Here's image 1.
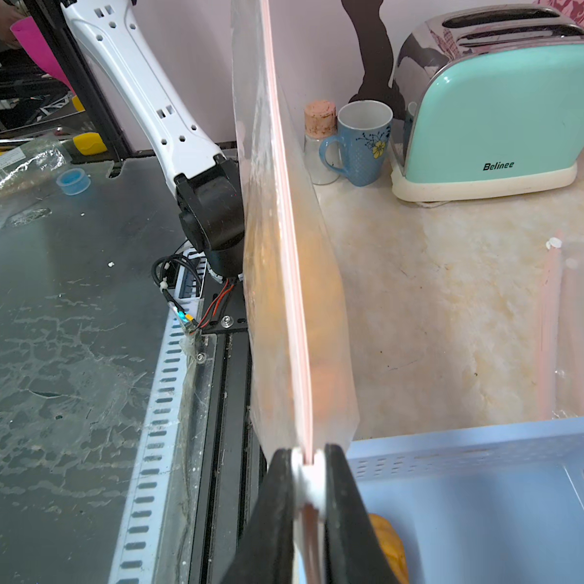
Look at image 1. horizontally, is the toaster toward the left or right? right
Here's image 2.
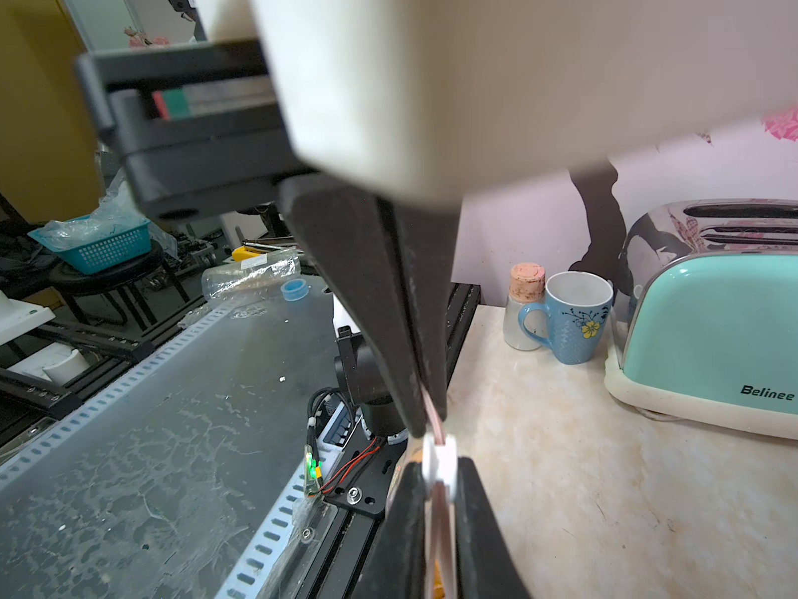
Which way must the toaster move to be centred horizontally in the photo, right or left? left
